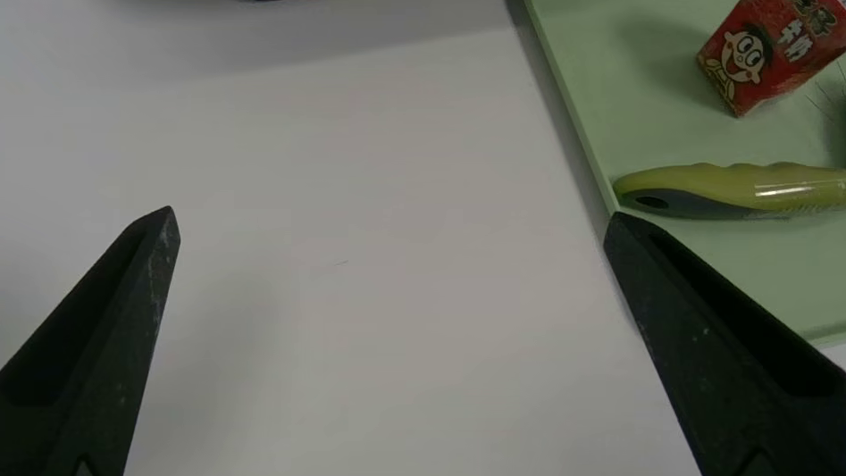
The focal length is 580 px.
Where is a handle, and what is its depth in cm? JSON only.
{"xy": [703, 189], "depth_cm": 28.9}
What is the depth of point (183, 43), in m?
0.34
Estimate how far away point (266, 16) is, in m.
0.35
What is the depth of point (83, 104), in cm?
32.8
